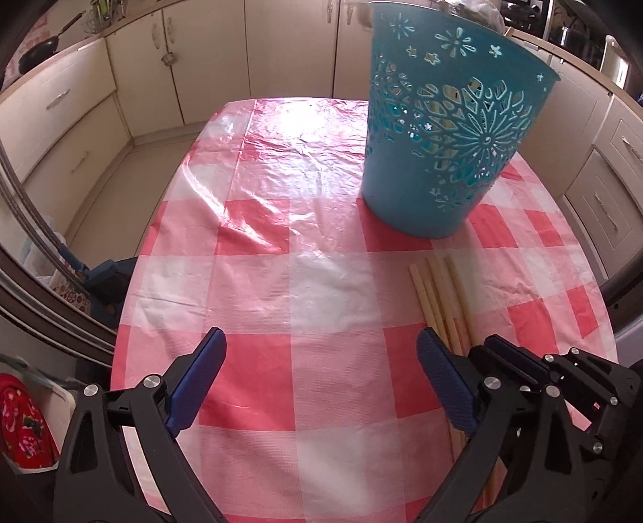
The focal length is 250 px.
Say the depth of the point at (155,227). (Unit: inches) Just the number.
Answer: 6.8
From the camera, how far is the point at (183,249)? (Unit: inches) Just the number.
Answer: 6.5
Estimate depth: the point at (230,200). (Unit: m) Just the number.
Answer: 0.195
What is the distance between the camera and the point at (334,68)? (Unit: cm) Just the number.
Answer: 81.5
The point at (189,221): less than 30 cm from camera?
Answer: Yep
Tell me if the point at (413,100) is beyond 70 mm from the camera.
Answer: Yep
